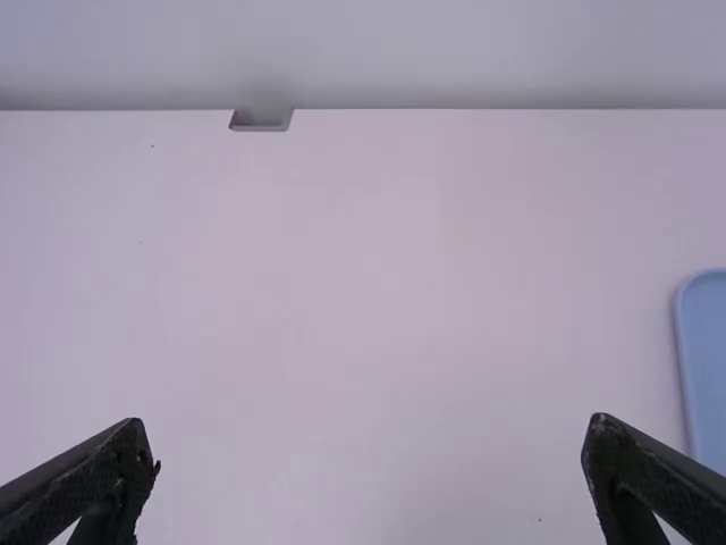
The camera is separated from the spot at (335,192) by 40.6 cm.
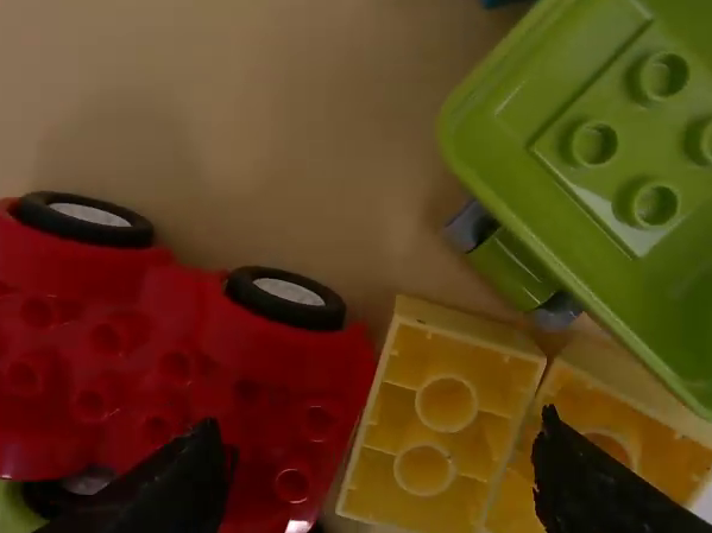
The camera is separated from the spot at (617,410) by 9.3 cm.
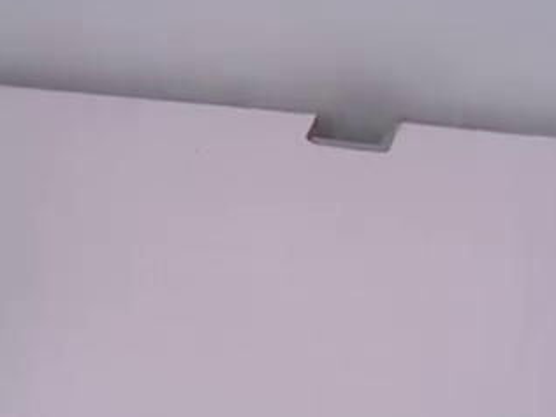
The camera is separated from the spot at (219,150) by 54.4 cm.
